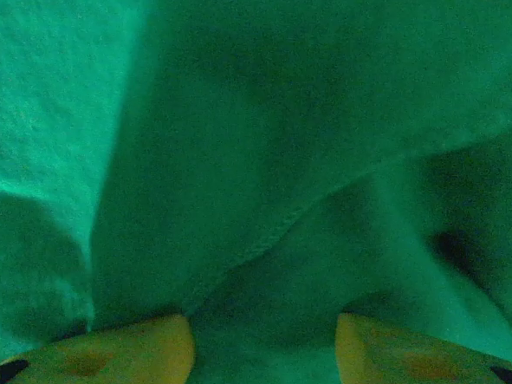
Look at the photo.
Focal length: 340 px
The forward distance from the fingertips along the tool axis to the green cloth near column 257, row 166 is 0.4 inches.
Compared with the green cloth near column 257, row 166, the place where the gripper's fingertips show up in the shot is lower.
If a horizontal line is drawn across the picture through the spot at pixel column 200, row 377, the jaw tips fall above it.
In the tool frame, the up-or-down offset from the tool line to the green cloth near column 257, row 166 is 1.7 inches up.
